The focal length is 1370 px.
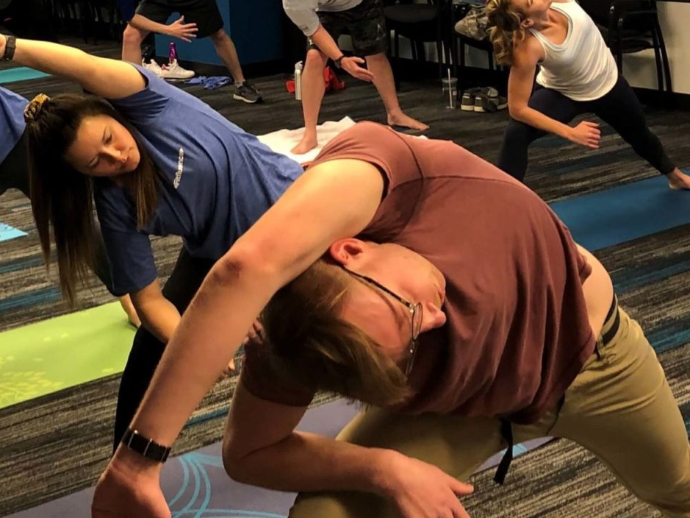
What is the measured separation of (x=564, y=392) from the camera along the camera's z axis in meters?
1.88

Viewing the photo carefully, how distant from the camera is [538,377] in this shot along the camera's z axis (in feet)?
5.74

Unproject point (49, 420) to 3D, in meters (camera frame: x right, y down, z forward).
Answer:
(-0.80, 0.43, 3.69)

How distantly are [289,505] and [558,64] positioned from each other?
2.39m

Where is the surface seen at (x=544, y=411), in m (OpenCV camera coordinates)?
(0.27, 0.21, 1.88)

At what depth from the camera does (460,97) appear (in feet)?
26.2

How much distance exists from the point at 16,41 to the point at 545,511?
5.03ft

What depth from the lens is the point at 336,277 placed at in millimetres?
1415

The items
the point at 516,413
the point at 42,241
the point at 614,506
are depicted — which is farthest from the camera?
the point at 614,506

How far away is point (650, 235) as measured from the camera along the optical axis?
16.8 feet

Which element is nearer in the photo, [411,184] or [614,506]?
[411,184]

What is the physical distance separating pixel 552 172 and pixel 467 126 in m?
1.19

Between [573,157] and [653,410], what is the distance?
458cm

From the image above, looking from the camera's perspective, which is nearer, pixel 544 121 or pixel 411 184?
pixel 411 184

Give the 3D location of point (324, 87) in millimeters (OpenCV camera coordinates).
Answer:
(-115, -953, 7596)

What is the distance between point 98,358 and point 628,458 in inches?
94.5

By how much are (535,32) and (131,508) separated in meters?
3.72

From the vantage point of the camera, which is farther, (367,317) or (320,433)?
(320,433)

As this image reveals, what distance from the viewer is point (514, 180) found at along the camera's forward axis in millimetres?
1695

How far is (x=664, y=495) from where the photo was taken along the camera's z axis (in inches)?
81.9

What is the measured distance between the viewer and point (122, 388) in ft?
9.75

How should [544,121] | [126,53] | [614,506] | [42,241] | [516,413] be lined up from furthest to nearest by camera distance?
1. [126,53]
2. [544,121]
3. [614,506]
4. [42,241]
5. [516,413]

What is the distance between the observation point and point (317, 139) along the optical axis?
704 centimetres
